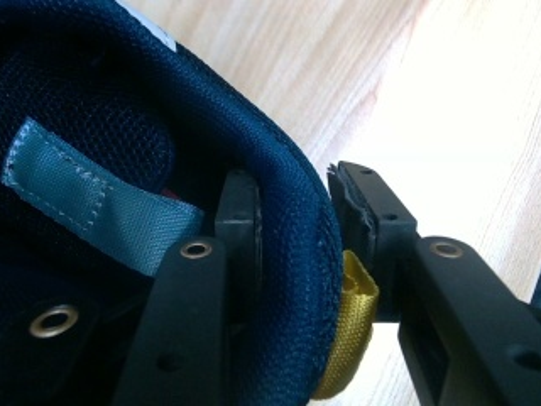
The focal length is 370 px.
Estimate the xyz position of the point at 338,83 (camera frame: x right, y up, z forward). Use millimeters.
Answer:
(36, 63, 192)

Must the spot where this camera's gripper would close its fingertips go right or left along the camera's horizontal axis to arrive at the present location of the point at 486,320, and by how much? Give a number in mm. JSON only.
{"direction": "right", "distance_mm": 28}

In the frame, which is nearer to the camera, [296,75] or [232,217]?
[232,217]

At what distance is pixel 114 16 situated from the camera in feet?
0.299

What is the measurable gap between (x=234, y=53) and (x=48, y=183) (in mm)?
119

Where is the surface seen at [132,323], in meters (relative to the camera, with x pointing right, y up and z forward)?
(-0.026, -0.022, 0.068)

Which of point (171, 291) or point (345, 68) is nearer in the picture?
point (171, 291)

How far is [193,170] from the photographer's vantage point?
11.9cm

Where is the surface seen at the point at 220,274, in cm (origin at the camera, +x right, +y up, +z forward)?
(-0.9, -1.3, 6.9)

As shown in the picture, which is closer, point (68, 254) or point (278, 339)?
point (278, 339)

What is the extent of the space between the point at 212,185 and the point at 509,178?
0.549 feet

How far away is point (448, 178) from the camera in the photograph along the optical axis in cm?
19.2

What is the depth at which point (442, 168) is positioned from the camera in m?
0.192

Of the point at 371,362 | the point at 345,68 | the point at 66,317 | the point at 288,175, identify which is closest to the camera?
the point at 66,317

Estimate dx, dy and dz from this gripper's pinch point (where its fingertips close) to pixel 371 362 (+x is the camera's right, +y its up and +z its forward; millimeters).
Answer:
(41, -79, 63)

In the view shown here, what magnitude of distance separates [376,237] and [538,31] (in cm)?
21.9

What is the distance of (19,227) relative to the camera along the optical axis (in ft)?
0.340

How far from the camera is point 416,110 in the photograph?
19.6cm

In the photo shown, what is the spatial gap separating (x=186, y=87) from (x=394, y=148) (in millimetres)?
127

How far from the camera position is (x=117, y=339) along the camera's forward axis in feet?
0.216

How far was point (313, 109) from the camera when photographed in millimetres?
188

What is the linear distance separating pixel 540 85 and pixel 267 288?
8.71 inches

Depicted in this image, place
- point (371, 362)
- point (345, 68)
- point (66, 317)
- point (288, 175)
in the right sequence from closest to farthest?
point (66, 317) < point (288, 175) < point (371, 362) < point (345, 68)

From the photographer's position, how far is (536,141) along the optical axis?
0.203 meters

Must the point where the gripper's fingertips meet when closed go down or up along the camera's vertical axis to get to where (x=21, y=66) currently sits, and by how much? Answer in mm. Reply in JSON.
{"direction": "up", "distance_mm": 34}

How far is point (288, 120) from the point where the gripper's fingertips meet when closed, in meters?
0.085

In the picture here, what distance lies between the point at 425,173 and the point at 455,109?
4.2 cm
